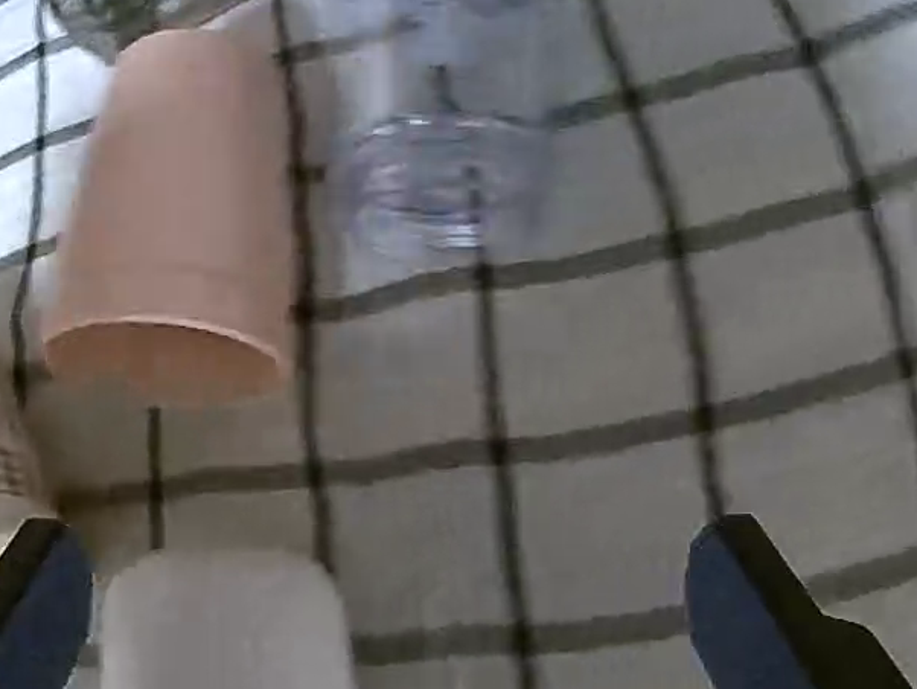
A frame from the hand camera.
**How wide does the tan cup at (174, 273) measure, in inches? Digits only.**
2.6

